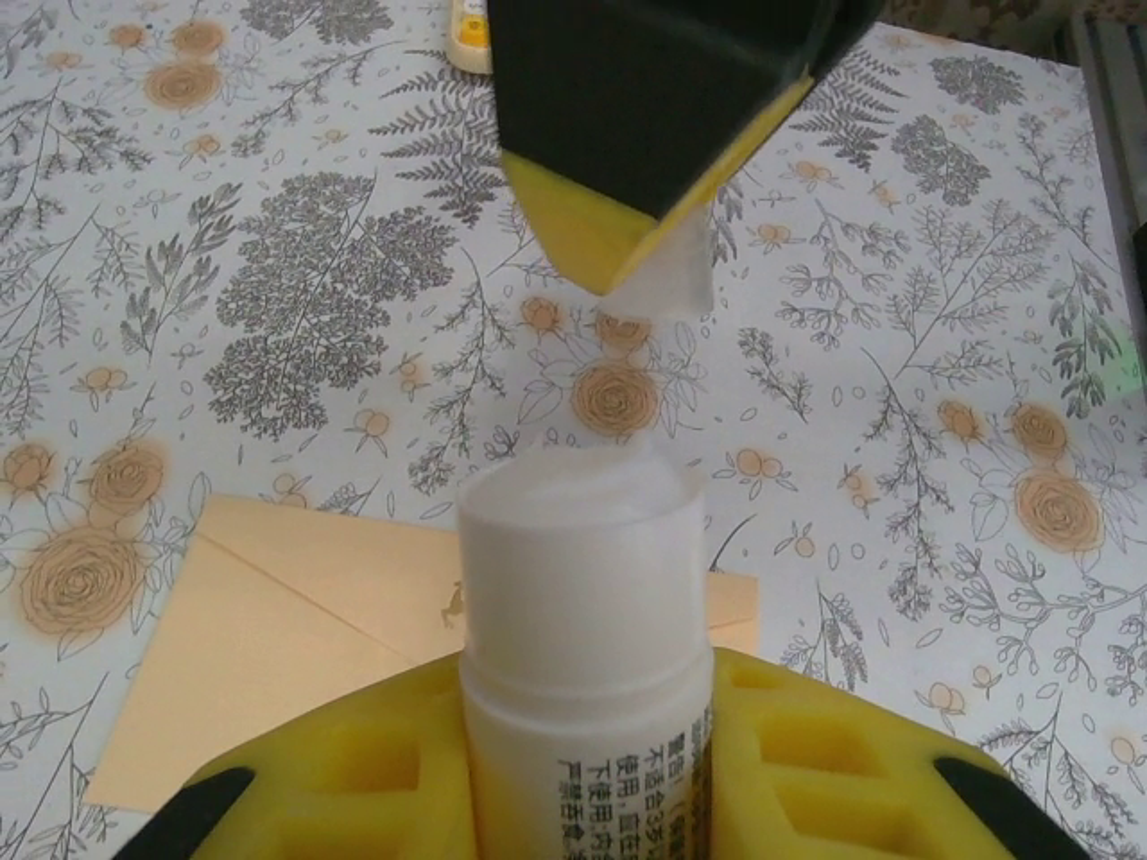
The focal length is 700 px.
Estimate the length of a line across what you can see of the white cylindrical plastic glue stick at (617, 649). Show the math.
Physical size ≈ 2.4 cm
Edge pixels: (464, 651), (710, 648)
Apparent size = √((710 - 464)² + (651 - 648)²) = 246 px
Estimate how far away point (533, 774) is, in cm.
6.1
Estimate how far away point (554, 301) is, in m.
0.337
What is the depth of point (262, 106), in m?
0.383
